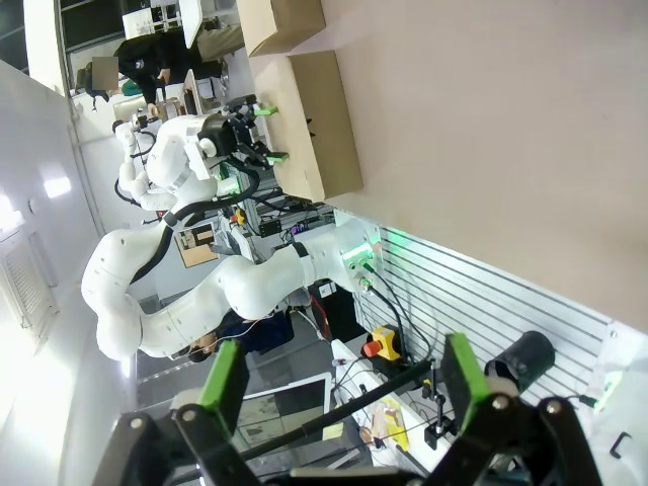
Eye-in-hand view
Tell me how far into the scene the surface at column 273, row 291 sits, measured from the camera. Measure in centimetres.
About 83.1 cm

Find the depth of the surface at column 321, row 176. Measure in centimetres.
About 57.1 cm

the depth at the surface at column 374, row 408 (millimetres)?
About 971 mm

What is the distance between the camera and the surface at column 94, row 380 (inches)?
About 115.0 in

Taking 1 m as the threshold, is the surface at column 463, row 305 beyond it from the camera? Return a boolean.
False

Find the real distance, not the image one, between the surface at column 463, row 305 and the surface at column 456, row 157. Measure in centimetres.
About 37.8 cm

